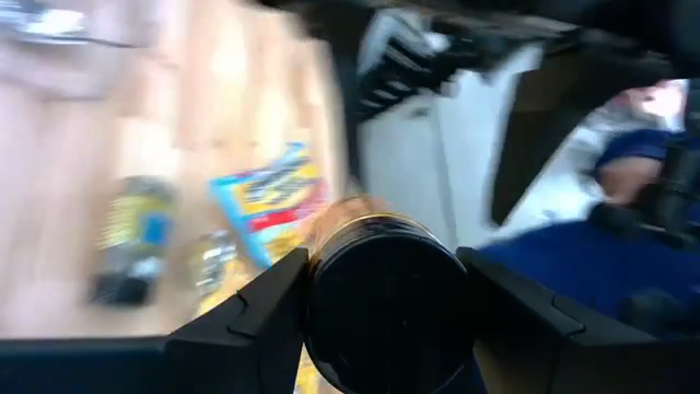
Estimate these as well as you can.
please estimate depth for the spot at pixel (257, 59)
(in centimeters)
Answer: 47.5 centimeters.
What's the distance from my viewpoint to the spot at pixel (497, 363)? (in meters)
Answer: Its depth is about 0.080 meters.
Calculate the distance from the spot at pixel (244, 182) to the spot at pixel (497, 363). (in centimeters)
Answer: Approximately 33.1 centimeters.
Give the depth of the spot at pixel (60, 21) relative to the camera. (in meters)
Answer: It's roughly 0.320 meters from the lens.
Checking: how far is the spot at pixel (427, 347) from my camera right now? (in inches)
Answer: Roughly 3.4 inches.
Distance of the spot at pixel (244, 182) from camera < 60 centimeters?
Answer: yes
